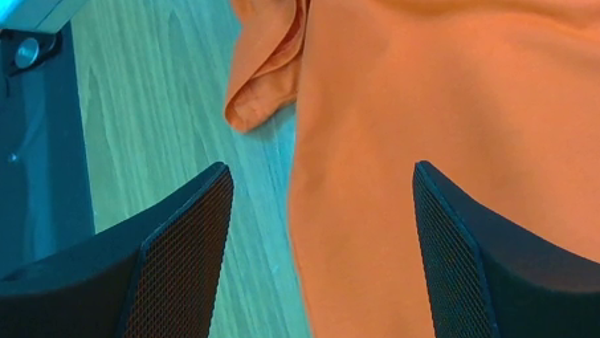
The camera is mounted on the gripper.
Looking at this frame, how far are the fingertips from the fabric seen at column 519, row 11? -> Around 22.7 cm
